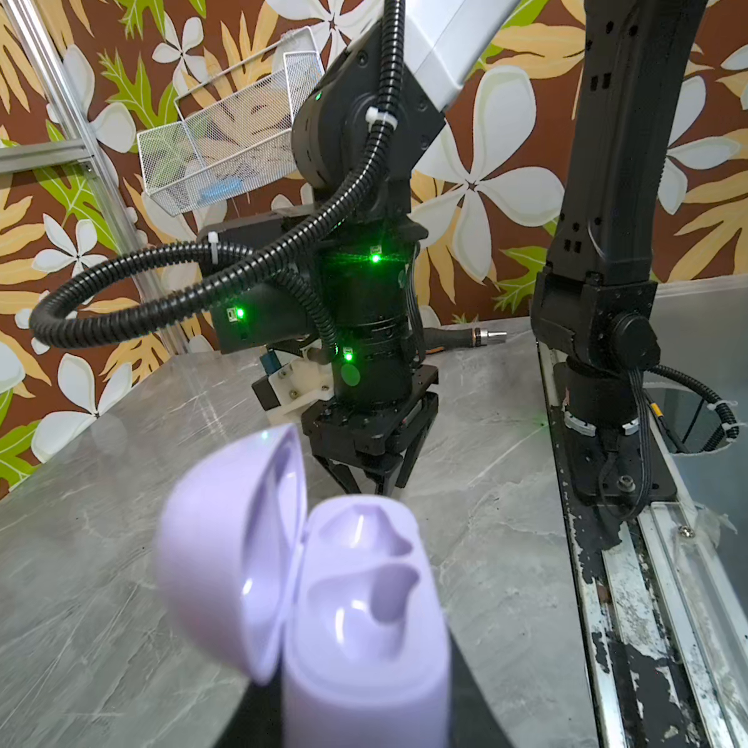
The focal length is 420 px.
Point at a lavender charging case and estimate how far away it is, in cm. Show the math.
Pixel: (311, 590)
Endpoints: (247, 673), (414, 518)
Size in pixels = √((414 - 247)² + (673 - 518)²) = 228 px
Physical size ≈ 3.5 cm
Depth = focal length × physical size / size in pixels = 420 × 3.5 / 228 = 6.4 cm
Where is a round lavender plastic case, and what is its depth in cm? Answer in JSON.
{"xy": [228, 548], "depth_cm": 5.8}
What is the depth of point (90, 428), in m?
0.698
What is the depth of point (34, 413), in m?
0.668
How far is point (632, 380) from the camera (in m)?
0.334
